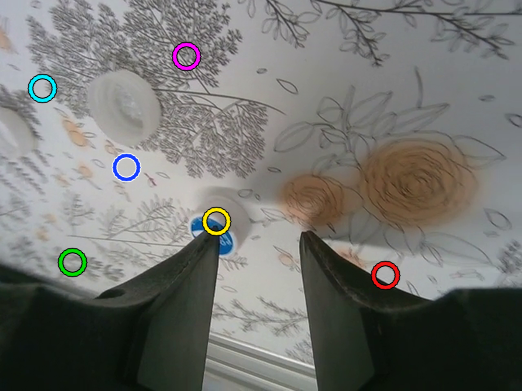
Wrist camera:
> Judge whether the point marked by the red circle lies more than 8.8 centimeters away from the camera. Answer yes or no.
Yes.
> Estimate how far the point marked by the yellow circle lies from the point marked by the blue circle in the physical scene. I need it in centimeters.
6.6 centimeters.
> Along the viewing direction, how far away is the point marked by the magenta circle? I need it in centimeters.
12.7 centimeters.
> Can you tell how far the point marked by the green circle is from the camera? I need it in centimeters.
28.8 centimeters.
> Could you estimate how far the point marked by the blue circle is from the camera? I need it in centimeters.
18.1 centimeters.
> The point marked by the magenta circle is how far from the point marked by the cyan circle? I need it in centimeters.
10.1 centimeters.
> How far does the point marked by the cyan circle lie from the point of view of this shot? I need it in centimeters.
17.4 centimeters.
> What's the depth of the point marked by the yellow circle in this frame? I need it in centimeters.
15.7 centimeters.
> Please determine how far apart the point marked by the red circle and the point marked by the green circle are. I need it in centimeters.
26.9 centimeters.
